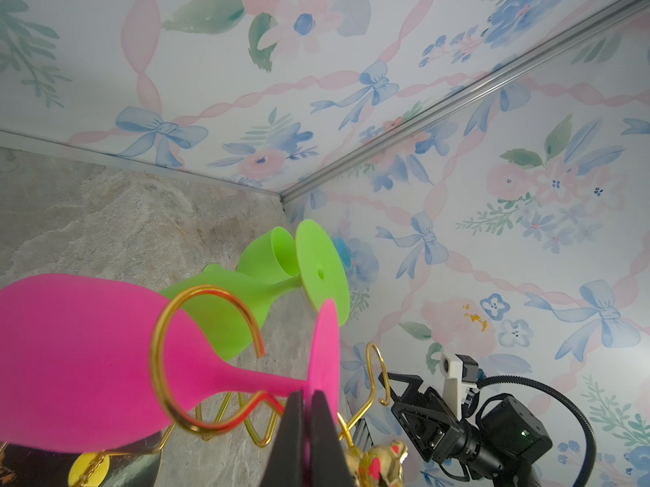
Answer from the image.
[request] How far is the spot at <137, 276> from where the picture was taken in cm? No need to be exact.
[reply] 38 cm
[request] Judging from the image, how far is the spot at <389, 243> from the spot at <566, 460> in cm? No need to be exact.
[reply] 64 cm
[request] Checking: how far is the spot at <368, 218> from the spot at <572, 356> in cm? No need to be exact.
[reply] 57 cm
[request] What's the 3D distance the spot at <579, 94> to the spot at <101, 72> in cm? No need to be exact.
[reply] 92 cm
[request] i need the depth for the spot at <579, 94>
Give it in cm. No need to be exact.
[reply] 67 cm
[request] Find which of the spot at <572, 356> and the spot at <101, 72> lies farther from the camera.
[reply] The spot at <572, 356>
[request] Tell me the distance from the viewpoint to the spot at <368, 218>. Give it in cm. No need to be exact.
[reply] 85 cm
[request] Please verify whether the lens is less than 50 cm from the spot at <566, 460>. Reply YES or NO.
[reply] NO
